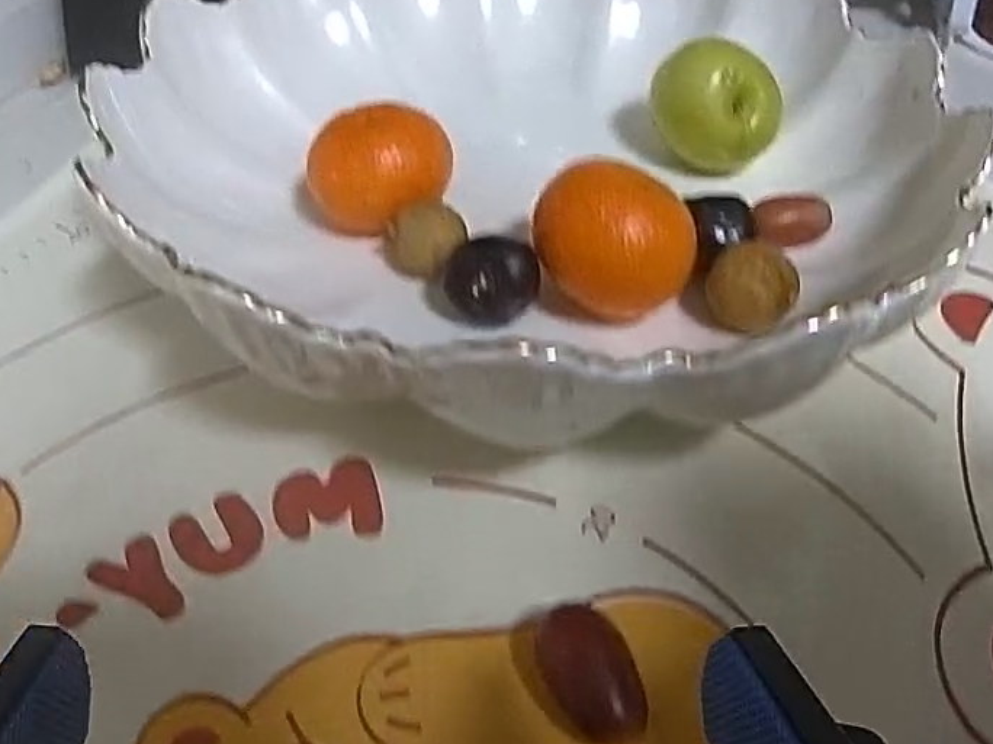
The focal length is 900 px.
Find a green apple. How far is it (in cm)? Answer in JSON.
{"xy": [714, 105], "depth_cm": 28.1}
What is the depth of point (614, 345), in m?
0.247
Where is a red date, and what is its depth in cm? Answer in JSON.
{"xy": [587, 669], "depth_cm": 17.4}
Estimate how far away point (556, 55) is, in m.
0.356
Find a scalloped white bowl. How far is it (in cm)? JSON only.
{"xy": [479, 22], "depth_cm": 35.6}
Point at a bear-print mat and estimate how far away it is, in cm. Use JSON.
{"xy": [262, 573], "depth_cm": 21.4}
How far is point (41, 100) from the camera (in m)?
0.409
